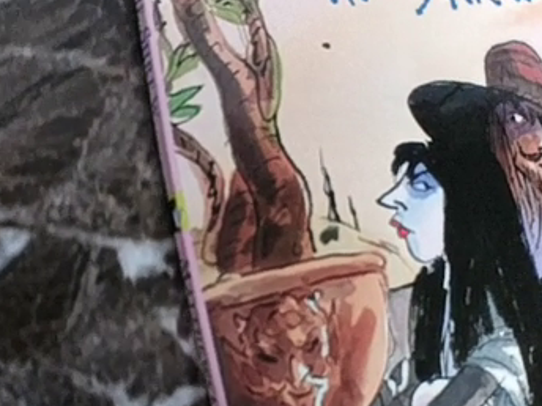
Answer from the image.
**Question:** How much more depth does point (468,120) have than point (106,239)? No need to be exact.
**Answer:** 1 inch

